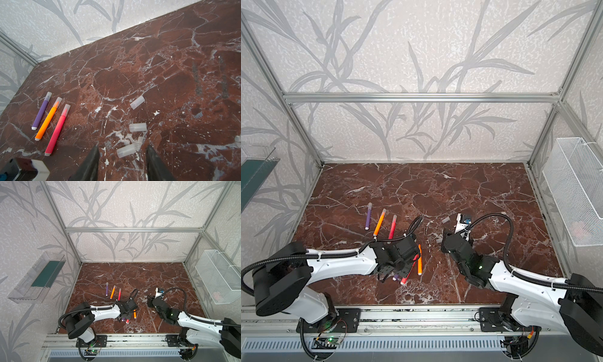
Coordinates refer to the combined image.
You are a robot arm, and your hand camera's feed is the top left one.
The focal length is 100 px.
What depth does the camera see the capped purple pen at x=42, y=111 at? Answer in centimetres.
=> roughly 36.4 cm
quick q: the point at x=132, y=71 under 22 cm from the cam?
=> no
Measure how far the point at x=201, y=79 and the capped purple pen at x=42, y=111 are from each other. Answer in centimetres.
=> roughly 49.1 cm
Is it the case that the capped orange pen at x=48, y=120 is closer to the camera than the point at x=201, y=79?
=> no
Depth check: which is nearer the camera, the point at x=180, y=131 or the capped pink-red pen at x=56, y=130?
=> the point at x=180, y=131
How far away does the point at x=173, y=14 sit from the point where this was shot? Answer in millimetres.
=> roughly 396 mm
